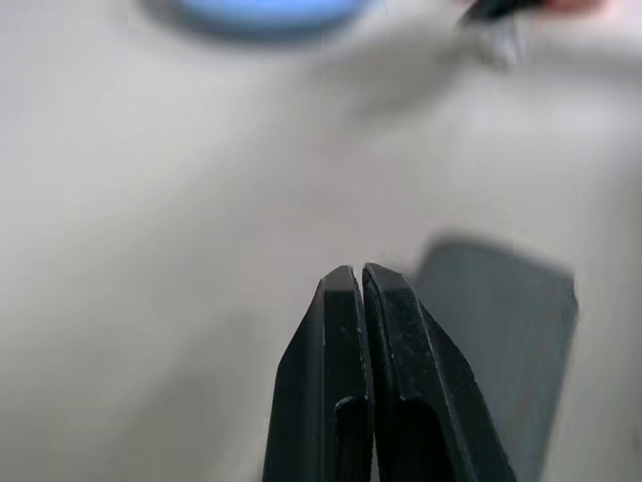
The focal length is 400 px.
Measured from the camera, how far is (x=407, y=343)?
6.5 cm

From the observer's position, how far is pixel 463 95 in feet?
0.876

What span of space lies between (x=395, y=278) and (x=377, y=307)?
11 millimetres

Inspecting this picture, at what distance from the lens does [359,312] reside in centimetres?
7.3

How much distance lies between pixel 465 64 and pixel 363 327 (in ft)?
0.920

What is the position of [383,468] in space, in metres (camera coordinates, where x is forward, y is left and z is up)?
(0.064, -0.010, -0.037)

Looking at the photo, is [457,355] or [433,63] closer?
[457,355]

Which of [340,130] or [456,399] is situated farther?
[340,130]

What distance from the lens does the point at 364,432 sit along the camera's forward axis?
59mm

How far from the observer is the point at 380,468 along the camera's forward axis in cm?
6.4

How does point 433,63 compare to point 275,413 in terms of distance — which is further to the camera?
point 433,63

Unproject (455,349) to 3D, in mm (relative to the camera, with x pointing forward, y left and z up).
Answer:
(67, -23, -18)

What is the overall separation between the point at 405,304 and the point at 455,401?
0.064ft

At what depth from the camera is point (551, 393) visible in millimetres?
146

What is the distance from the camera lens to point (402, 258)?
18.0cm

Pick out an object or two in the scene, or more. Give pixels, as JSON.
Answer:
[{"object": "case", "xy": [502, 332]}]

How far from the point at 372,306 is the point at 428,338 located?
12 millimetres

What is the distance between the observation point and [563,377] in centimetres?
15.0
